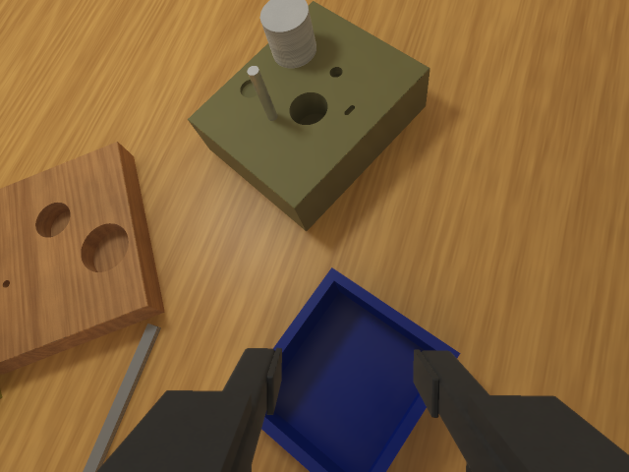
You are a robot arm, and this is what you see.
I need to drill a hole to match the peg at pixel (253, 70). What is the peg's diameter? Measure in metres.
0.008
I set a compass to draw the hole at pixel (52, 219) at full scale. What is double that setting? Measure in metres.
0.032
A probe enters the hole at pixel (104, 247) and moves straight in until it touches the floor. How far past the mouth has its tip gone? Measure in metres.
0.016
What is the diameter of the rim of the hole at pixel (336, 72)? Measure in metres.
0.010
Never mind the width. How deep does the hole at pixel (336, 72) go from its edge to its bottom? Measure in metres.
0.008
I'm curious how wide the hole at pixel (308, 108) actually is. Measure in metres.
0.030
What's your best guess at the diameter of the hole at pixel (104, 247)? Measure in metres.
0.042
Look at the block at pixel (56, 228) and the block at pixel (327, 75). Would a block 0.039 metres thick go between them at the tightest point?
Yes.
